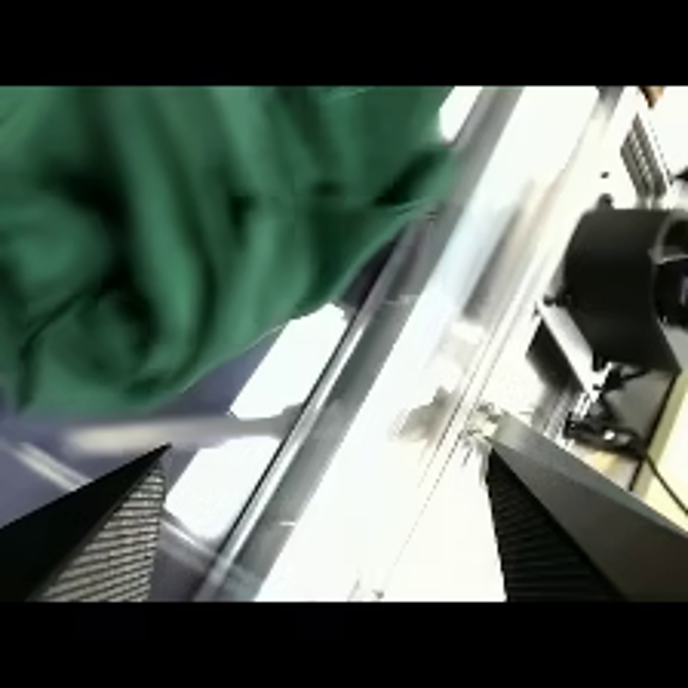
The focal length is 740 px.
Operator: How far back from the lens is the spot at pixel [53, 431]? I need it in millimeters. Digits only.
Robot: 337
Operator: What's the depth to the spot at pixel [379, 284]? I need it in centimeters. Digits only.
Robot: 48
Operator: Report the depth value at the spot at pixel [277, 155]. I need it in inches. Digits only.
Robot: 15
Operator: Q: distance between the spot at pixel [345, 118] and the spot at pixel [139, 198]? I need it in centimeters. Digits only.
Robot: 14
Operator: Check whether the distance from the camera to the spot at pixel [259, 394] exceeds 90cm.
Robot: no
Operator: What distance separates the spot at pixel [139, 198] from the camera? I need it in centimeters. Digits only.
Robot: 32
